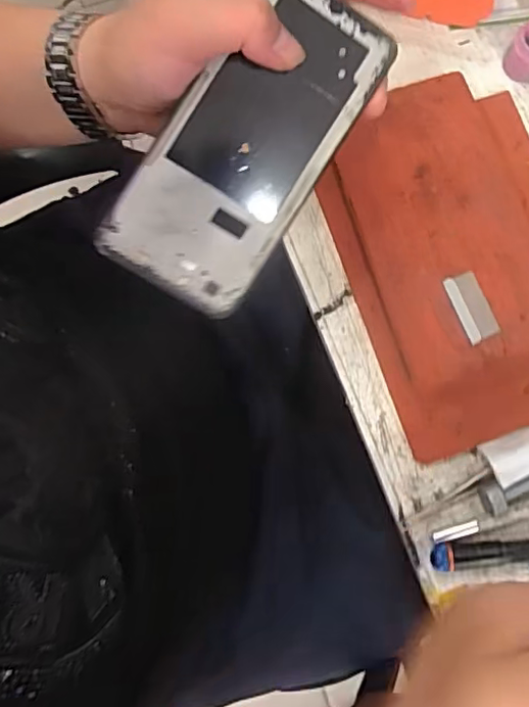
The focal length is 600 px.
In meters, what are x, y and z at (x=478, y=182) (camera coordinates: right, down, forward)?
(0.130, -0.104, 0.342)

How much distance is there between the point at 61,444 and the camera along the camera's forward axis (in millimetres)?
316

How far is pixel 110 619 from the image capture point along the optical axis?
32.9cm

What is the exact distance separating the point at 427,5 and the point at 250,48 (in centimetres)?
18.3

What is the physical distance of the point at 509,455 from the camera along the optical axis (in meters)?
0.34

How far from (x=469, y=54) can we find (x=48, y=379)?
1.086 ft

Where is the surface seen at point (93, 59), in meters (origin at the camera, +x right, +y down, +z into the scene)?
(-0.081, -0.140, 0.280)

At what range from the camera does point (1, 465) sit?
29.7 centimetres

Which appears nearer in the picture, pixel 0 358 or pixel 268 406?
pixel 0 358

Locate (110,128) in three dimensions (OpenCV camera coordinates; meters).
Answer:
(-0.082, -0.122, 0.322)

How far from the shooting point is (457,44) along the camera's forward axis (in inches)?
14.77

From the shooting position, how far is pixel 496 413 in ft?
1.16

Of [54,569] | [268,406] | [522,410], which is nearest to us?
[54,569]

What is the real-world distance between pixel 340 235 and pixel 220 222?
102 mm

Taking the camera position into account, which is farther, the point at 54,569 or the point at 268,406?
the point at 268,406

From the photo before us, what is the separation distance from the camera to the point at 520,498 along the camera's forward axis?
1.156 feet

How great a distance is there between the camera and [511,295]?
0.34 meters

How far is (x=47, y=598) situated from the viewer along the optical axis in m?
0.28

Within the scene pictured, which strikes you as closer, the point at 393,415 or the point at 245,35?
the point at 245,35

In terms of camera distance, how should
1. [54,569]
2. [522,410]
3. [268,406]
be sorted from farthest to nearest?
1. [268,406]
2. [522,410]
3. [54,569]

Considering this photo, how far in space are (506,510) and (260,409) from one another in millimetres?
224

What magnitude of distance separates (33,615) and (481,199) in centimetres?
29.8
